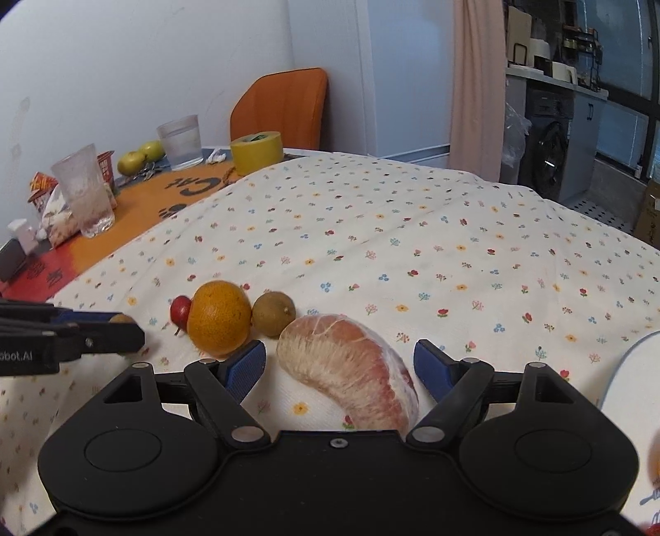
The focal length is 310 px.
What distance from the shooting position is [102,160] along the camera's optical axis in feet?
1.511

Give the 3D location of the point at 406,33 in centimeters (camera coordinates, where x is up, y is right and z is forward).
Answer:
(70.3, 19.5, 68.5)

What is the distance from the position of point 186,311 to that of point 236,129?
3.676 ft

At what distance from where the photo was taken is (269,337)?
0.179 m

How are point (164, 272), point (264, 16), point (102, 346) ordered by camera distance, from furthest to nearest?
point (264, 16) > point (164, 272) > point (102, 346)

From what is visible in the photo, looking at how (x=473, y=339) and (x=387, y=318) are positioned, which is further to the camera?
(x=387, y=318)

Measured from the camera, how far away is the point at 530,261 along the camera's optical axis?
0.209 meters

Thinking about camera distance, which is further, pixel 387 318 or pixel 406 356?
pixel 387 318

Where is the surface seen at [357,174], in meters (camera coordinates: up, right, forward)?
(0.126, 0.023, 0.379)

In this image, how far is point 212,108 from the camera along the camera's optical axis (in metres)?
1.020

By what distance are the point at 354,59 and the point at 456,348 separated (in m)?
0.891

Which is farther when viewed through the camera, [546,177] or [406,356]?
[546,177]

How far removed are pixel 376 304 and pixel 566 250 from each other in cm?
18.8

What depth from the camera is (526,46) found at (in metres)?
0.988

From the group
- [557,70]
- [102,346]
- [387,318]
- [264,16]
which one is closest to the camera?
[102,346]

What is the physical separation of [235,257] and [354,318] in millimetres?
122

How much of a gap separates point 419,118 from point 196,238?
33.83 inches

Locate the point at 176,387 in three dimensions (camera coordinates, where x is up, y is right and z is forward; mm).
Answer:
(-35, -50, 80)

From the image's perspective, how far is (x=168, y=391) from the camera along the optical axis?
3.14 inches

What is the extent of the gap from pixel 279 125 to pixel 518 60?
1188mm

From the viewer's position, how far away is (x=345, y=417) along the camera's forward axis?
13.8 cm

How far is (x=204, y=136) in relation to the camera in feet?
3.496

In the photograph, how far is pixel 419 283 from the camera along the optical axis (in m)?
0.208
